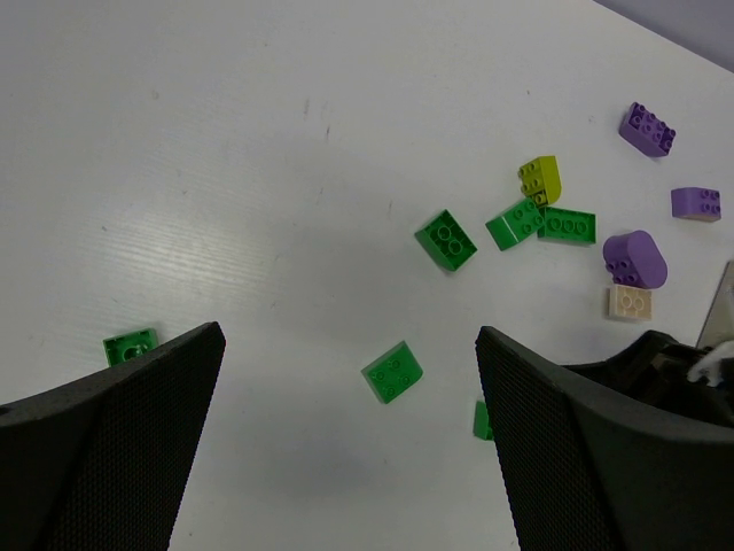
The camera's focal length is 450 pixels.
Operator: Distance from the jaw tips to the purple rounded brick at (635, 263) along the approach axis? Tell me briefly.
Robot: Roughly 21.7 cm ahead of the tips.
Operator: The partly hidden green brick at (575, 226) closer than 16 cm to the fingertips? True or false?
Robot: false
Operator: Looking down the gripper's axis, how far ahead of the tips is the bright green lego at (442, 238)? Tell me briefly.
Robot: 20.5 cm or so.
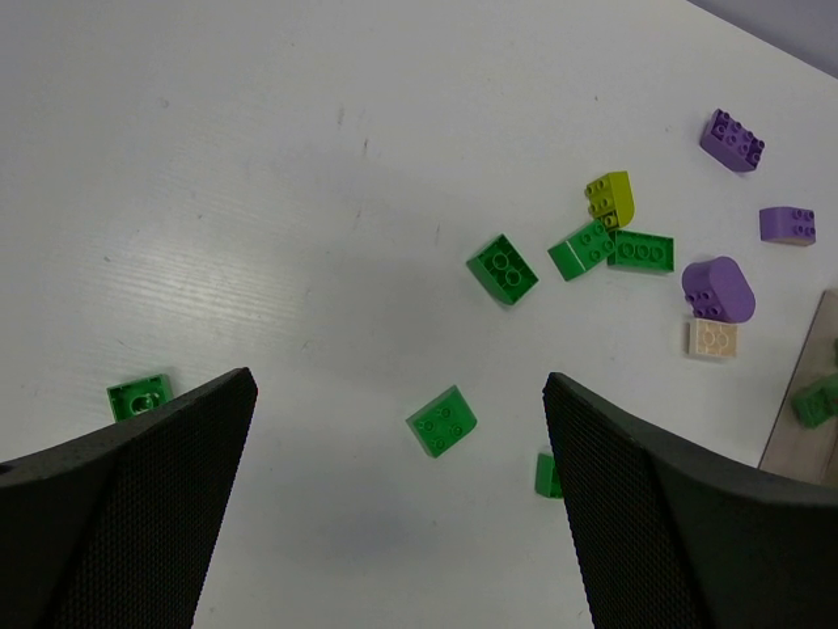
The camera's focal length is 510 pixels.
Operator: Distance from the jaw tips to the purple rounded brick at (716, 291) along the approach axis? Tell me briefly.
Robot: Roughly 22.3 cm ahead of the tips.
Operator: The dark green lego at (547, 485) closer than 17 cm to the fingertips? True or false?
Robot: false
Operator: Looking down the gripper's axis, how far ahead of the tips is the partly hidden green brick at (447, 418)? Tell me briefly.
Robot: 9.9 cm or so.
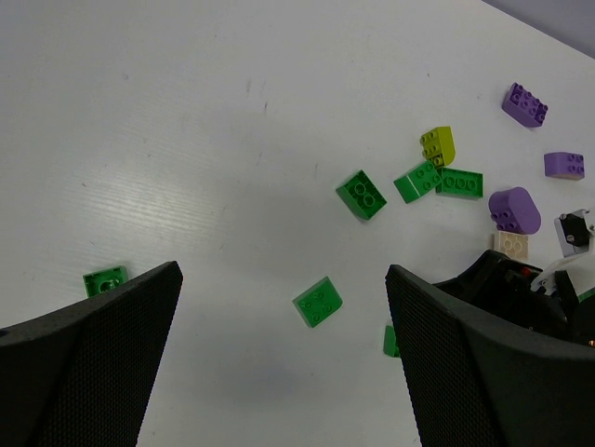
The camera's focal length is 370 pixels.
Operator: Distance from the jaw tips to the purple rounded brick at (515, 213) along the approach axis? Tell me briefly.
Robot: Roughly 21.7 cm ahead of the tips.
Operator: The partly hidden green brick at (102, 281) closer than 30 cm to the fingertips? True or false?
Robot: true
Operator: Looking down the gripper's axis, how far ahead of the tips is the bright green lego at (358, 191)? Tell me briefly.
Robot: 20.7 cm or so.
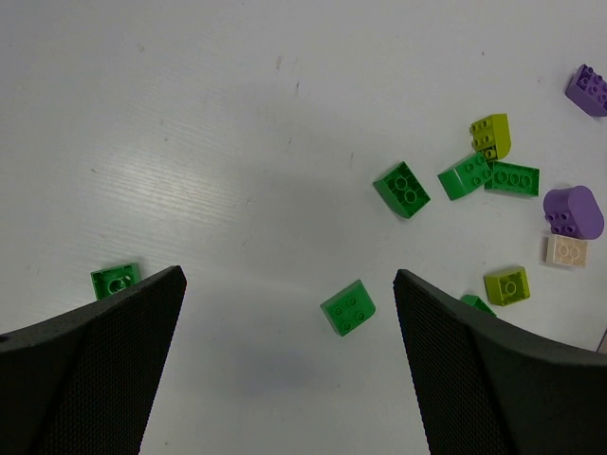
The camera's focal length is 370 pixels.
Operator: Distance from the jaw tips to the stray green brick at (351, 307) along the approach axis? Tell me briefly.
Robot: Roughly 8.2 cm ahead of the tips.
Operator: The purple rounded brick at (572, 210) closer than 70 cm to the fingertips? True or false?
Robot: true
